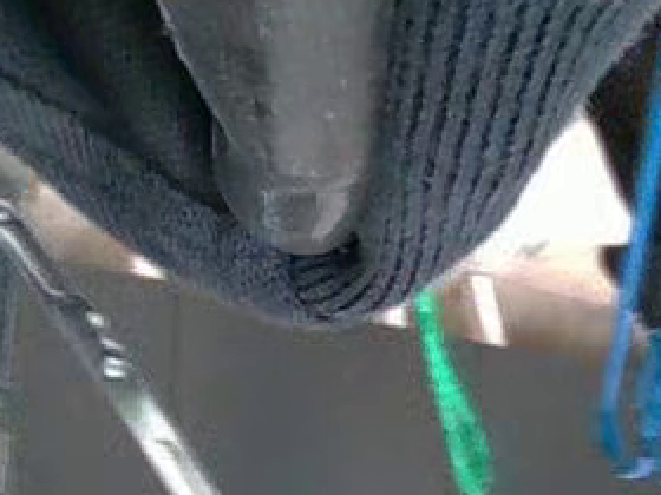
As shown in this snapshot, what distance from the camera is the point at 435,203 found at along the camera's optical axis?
0.244 feet

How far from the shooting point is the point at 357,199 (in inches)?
3.12

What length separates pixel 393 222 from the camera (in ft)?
0.256

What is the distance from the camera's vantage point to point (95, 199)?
10.1cm

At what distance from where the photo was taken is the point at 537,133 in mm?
72

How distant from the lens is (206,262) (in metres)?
0.098

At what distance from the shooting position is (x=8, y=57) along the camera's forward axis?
91mm

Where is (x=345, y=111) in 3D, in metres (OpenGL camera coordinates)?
(0.001, 0.010, -0.071)

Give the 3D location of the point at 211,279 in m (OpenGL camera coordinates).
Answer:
(-0.013, -0.003, -0.101)

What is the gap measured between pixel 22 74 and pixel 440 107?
0.144 ft

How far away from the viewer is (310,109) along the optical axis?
70 millimetres

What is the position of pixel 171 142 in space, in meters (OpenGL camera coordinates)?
(-0.015, 0.010, -0.091)

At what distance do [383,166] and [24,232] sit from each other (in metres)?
0.383

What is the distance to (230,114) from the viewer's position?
0.242ft
